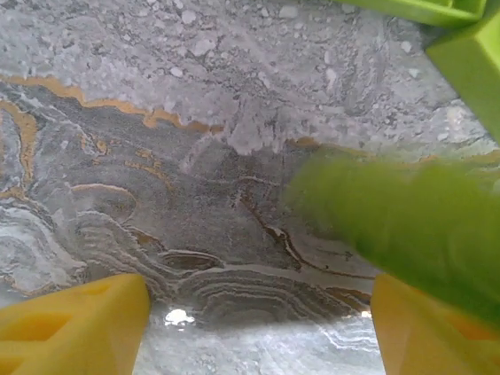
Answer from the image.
from the fingertips, is the blurred lime green brick seen at <425, 225> under 0.8 inches away
=> no
